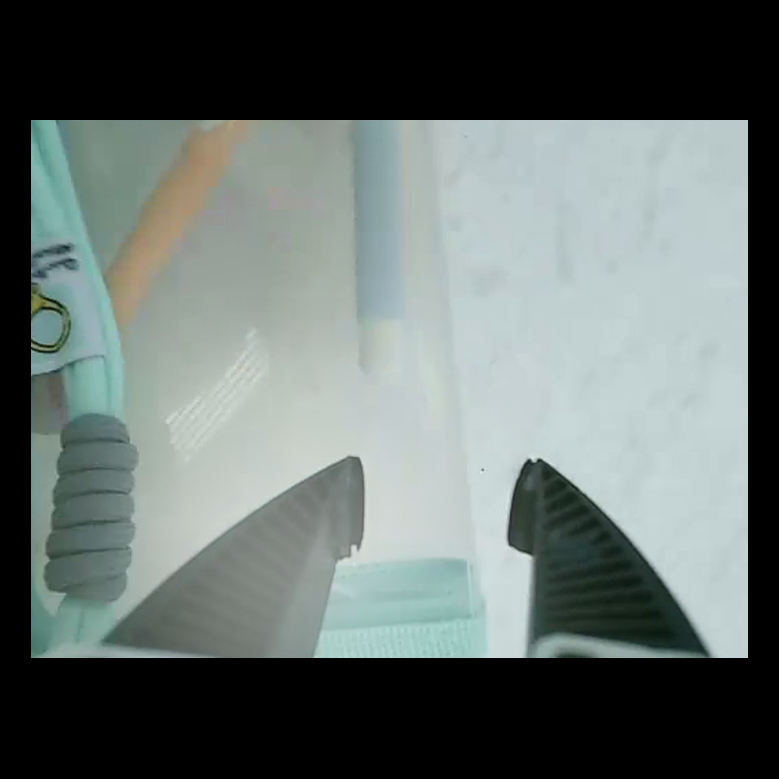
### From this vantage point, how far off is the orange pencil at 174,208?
202 millimeters

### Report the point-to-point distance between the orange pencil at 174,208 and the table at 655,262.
163 millimeters

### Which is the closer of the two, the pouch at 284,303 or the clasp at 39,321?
the clasp

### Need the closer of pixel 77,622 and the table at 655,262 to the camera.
pixel 77,622

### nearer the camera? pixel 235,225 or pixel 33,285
pixel 33,285

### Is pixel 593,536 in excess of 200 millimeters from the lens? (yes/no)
no

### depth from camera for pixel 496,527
251 millimeters

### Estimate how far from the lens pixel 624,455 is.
242 millimeters

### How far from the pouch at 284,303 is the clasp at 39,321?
81 millimeters

